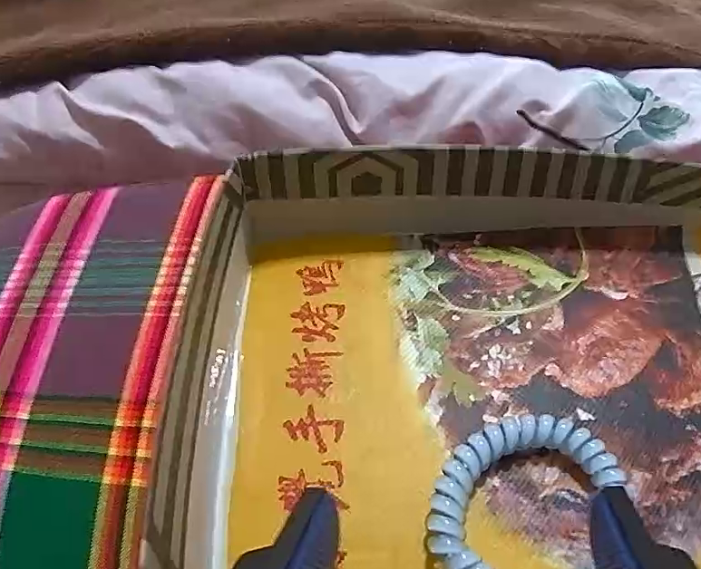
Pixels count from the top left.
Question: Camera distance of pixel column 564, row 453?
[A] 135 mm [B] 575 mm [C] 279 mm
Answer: [A] 135 mm

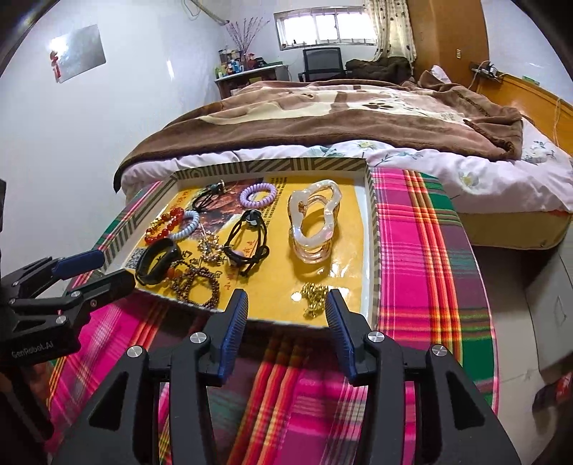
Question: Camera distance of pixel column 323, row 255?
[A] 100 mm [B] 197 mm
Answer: [B] 197 mm

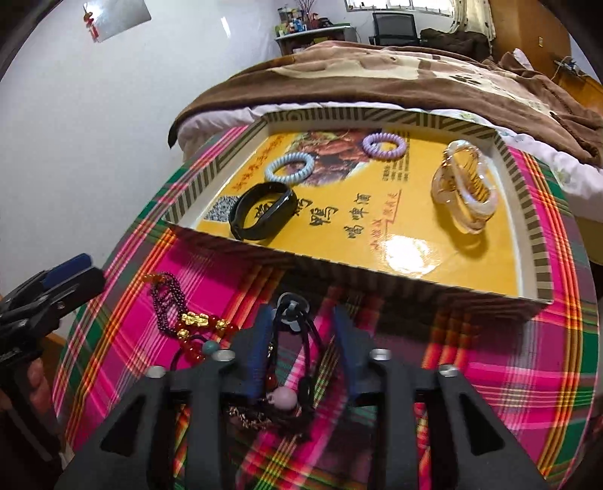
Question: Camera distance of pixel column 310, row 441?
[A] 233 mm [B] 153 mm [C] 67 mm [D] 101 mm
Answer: [D] 101 mm

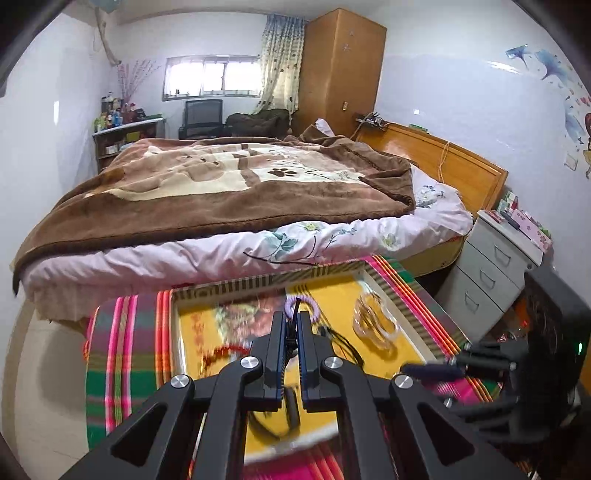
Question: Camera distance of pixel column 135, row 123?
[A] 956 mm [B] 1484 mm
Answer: [B] 1484 mm

